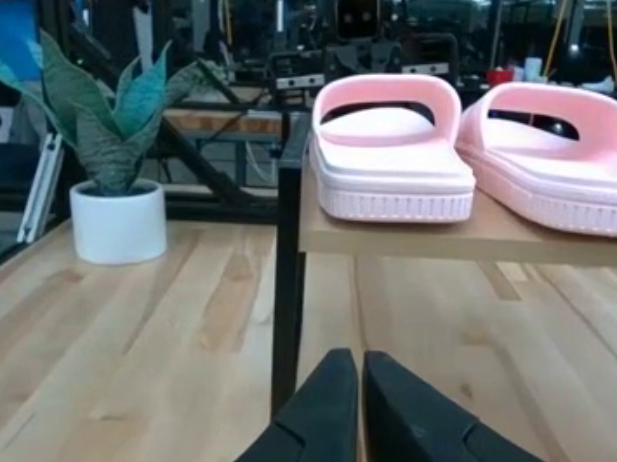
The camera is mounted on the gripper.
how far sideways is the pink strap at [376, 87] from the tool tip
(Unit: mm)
Right by 28 mm.

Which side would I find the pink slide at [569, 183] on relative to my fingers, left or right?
Right.

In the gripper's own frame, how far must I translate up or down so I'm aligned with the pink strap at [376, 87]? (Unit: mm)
Up by 42 mm.

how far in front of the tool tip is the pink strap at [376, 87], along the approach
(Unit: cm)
29.2 cm.

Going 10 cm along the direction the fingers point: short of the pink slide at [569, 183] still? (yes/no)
Yes.

